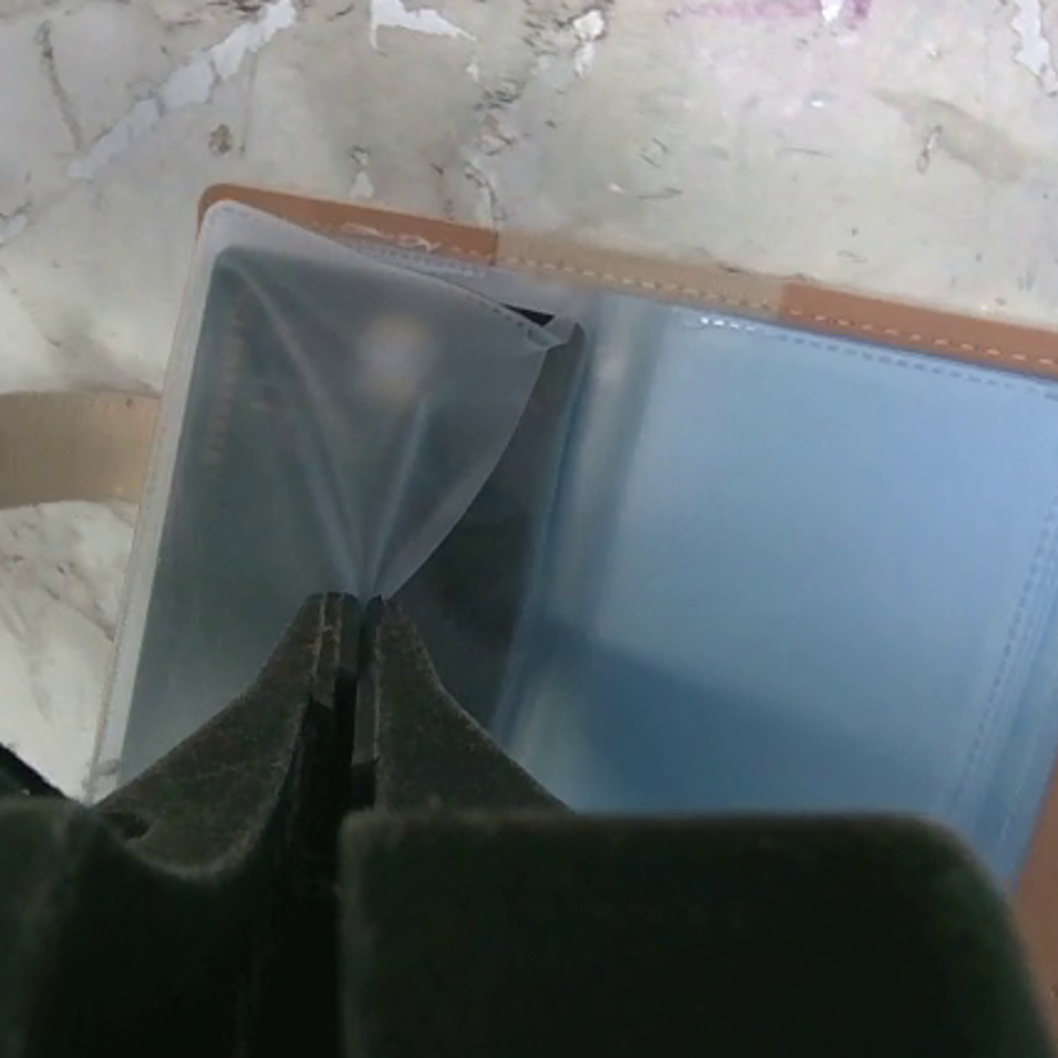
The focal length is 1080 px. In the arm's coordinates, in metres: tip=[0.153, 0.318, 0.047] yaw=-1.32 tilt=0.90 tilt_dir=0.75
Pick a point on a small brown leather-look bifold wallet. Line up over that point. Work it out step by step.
Small brown leather-look bifold wallet: pixel (808, 538)
Where the gripper would land: (477, 577)
Offset right in the image ≈ 0.052 m
Offset up in the image ≈ 0.010 m
Image right, in the arm's axes = (cos(yaw), sin(yaw)) = (cos(-1.32), sin(-1.32)) = (0.248, -0.969)
Image up, in the arm's axes = (-sin(yaw), cos(yaw)) = (0.969, 0.248)
Move = offset right · image right + offset up · image up = 0.052 · (0.248, -0.969) + 0.010 · (0.969, 0.248) = (0.023, -0.048) m
New position = tip + move = (0.153, 0.318) + (0.023, -0.048) = (0.176, 0.270) m
Distance to move = √(0.023² + (-0.048)²) = 0.053 m
Lined up before the move (within 0.02 m)? 0.053 ≥ 0.02, so no
